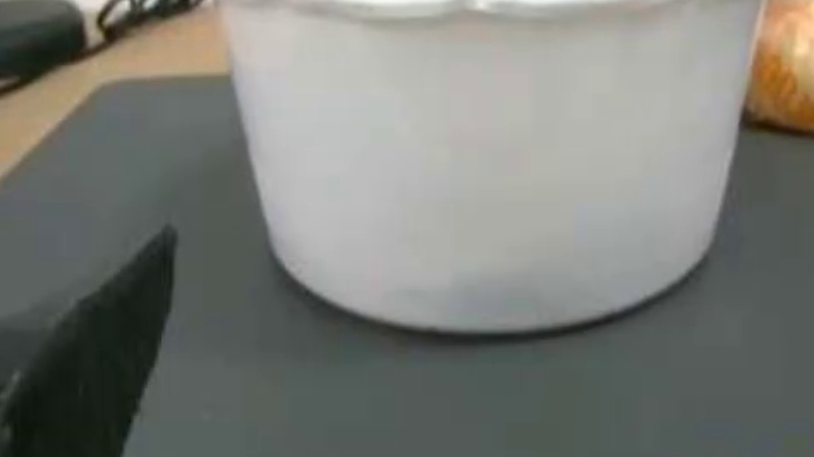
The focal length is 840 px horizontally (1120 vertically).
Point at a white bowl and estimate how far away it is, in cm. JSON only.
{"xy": [492, 88], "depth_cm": 25.9}
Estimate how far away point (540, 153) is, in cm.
27.2
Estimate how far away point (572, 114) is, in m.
0.268
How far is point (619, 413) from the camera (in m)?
0.262
